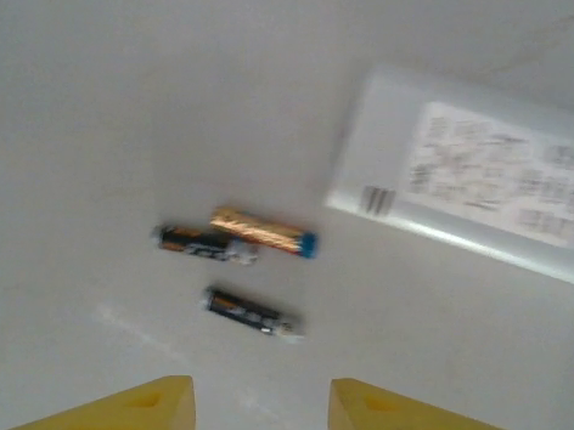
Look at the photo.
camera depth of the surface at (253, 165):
19.2 centimetres.
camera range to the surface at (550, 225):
16.4 centimetres.
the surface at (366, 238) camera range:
18.9 centimetres.
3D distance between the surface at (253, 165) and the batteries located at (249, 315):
6.0 centimetres.
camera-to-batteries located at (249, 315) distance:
18.9 centimetres.
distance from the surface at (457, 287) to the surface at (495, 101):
6.9 centimetres.
